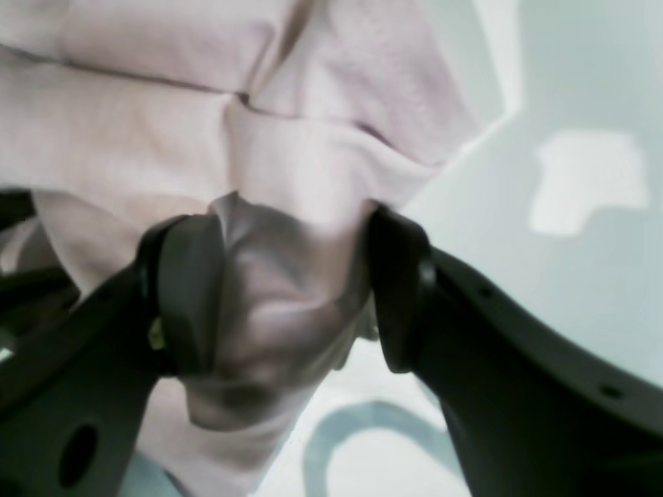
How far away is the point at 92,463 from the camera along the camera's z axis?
6.3 centimetres

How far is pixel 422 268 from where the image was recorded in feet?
0.27

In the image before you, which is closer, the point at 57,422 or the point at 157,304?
the point at 57,422

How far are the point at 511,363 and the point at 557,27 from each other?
0.08m

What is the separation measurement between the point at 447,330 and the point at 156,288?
62 mm

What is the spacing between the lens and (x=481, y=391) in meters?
0.07

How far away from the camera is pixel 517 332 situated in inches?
2.62

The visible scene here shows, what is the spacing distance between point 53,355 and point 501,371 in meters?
0.07

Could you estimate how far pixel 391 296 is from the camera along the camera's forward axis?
9.4cm

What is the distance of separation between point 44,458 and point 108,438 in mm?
15

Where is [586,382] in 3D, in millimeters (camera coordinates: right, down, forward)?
(35, 18, 56)

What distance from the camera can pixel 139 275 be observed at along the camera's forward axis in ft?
0.26

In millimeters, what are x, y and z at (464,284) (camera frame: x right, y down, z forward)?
(26, 7, 78)

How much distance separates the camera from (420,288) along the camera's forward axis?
0.268 ft

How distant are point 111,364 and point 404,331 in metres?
0.06

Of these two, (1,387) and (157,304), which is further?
(157,304)

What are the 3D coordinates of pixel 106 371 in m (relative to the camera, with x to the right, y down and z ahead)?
(-0.041, 0.022, 0.065)

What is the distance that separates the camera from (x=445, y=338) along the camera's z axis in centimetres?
8.1

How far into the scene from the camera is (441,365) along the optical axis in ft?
0.27

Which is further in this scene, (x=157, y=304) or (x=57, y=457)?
(x=157, y=304)
